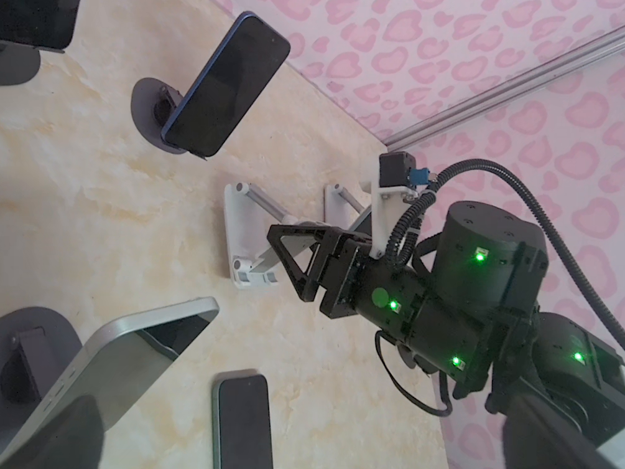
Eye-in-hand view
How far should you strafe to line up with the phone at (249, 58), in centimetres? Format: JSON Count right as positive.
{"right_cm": -4.6}

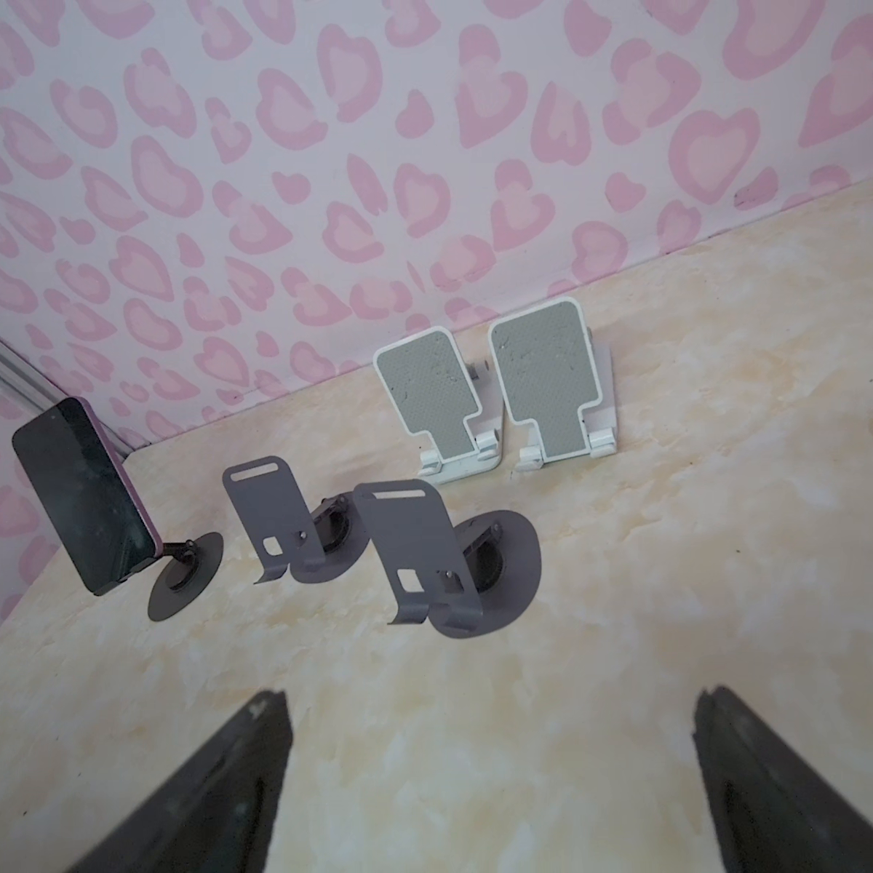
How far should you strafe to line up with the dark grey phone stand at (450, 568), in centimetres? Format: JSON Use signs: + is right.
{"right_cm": -1.7}

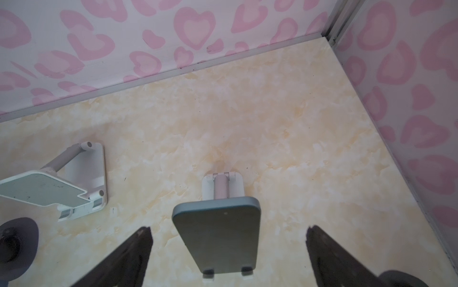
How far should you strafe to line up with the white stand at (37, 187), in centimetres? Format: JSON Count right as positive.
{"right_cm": -23.1}

